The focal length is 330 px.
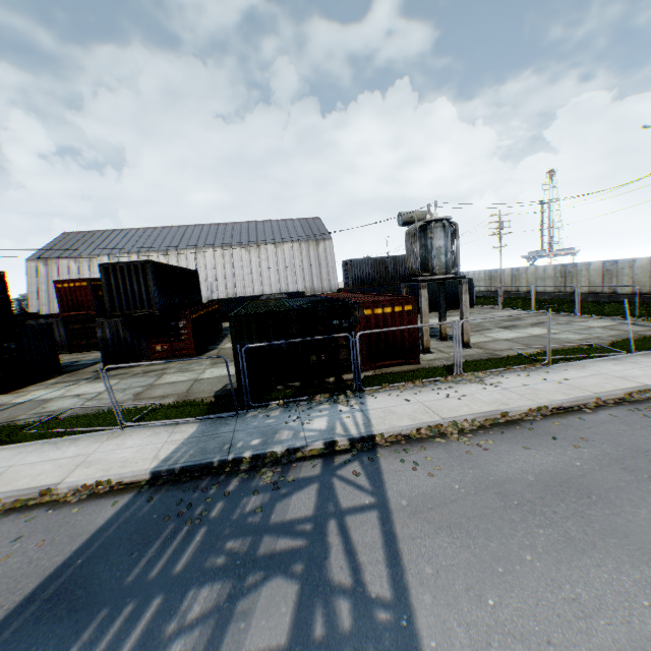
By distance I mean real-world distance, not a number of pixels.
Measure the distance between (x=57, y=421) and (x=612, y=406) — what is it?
1740 centimetres

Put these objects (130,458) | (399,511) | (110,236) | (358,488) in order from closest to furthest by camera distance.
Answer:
(399,511)
(358,488)
(130,458)
(110,236)

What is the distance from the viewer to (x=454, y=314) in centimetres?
2912

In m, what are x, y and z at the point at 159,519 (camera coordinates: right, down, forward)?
(-3.16, 3.68, 6.18)

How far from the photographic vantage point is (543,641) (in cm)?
362

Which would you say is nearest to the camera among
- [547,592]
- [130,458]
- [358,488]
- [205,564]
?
[547,592]

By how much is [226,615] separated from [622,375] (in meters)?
13.1

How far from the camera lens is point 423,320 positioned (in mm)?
15875

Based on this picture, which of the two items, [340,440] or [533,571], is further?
[340,440]

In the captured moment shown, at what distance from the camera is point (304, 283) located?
5550cm

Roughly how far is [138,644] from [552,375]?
42.0 ft

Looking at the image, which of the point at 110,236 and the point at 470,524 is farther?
the point at 110,236

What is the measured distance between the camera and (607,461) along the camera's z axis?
21.9 ft

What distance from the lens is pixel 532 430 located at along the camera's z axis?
817 cm

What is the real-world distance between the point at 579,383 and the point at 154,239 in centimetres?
6243

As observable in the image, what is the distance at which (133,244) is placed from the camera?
54656 millimetres

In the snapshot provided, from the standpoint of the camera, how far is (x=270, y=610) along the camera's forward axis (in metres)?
4.24

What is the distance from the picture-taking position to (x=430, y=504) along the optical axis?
5.92 meters

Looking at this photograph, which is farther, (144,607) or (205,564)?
(205,564)

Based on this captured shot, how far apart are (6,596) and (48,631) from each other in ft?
4.07

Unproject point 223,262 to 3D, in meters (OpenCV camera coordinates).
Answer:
(-16.94, -10.37, 53.94)

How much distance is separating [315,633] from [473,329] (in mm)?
20436

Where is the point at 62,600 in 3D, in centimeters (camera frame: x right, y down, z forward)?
(-376, 394, 466)
